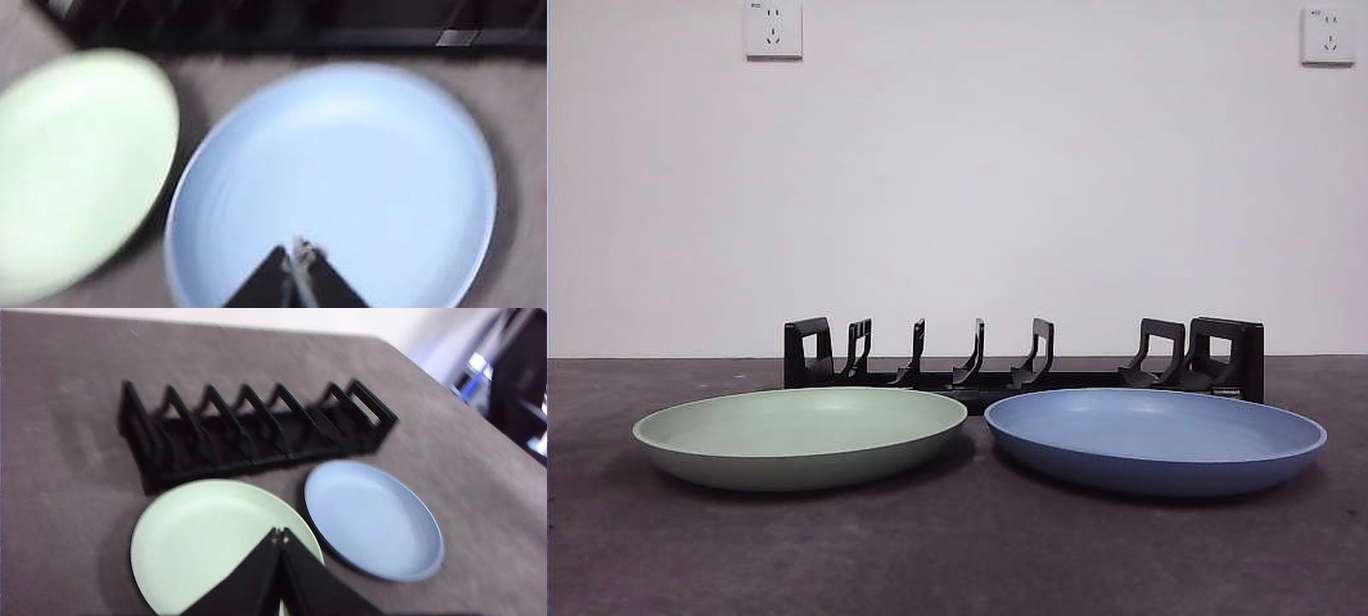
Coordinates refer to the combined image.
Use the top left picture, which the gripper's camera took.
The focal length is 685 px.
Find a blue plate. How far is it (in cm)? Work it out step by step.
Position in the image: (331, 195)
Edge pixels: (176, 191), (495, 211)
Apparent size = sqrt((495 - 176)^2 + (211 - 191)^2) = 320 px
Actual size ≈ 20.5 cm
Depth = focal length * actual size / apparent size = 685 * 20.5 / 320 = 43.9 cm
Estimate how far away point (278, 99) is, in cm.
47.7
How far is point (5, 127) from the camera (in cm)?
56.4
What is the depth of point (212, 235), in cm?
44.7
